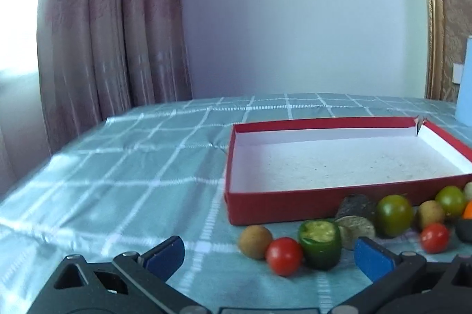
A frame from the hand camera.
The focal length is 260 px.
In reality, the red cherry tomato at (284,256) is 2.6 centimetres wide.
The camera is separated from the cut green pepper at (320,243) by 16.5 centimetres.
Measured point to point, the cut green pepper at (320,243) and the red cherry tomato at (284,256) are 2.5 centimetres apart.
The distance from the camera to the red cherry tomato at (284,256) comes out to 16.7 centimetres.
